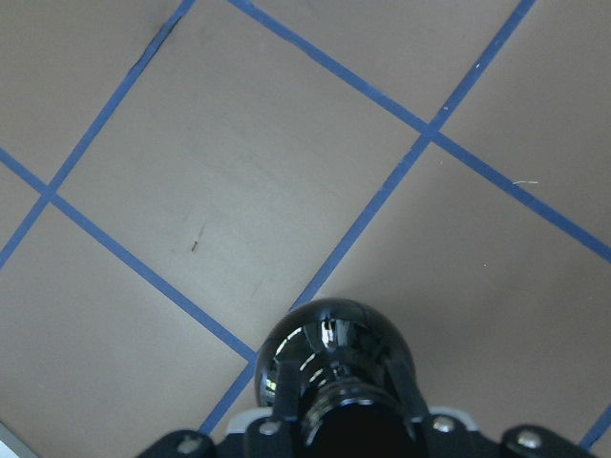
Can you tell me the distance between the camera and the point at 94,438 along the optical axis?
0.39 metres

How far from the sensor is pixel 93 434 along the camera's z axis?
38.6cm

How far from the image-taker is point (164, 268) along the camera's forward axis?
385mm

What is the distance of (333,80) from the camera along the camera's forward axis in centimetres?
37.4

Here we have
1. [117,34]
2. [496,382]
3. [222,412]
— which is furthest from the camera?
[117,34]

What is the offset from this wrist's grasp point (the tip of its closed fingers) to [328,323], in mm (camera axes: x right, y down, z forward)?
(-3, -15, 39)

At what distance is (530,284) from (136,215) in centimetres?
33.5

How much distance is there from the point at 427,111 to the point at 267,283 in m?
0.20

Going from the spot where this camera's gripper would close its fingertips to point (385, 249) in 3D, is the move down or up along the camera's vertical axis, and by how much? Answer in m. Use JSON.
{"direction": "up", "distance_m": 0.041}

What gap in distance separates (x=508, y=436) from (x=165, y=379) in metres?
0.33

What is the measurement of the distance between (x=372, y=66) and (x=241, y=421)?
1.046 ft

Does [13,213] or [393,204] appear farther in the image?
[13,213]

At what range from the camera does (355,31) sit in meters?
0.37

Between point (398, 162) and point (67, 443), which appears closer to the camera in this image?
point (398, 162)

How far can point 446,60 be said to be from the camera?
14.32 inches

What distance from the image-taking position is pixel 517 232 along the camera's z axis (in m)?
0.35

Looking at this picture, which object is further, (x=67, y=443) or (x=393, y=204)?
(x=67, y=443)

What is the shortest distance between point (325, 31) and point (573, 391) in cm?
35.3

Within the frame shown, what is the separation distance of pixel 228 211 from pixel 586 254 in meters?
0.29

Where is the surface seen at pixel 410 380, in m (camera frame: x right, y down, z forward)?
(0.033, 0.049, 0.142)

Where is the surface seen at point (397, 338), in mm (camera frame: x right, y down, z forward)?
(41, 52, 209)

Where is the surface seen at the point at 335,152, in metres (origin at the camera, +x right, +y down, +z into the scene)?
(0.022, -0.064, 0.371)

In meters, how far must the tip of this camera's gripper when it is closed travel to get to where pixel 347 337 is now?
0.03

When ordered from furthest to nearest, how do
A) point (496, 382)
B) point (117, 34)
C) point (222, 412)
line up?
point (117, 34), point (222, 412), point (496, 382)

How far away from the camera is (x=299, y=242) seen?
37.2cm

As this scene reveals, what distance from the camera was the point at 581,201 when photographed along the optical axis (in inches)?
13.66

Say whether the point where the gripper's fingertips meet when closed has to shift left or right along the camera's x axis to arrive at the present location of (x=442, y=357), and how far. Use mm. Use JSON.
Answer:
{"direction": "right", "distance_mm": 95}
